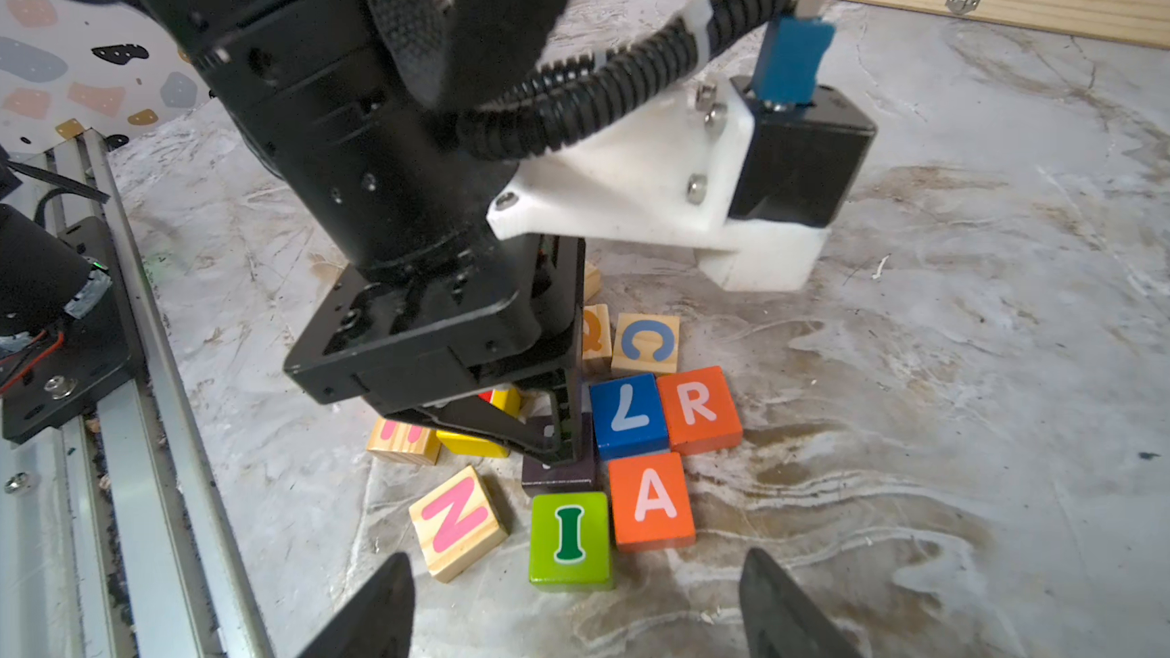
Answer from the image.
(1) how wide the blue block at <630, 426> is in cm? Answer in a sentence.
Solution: The real-world width of the blue block at <630, 426> is close to 2.9 centimeters.
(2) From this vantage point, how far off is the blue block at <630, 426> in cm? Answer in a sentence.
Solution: The distance from the camera to the blue block at <630, 426> is 19.1 centimeters.
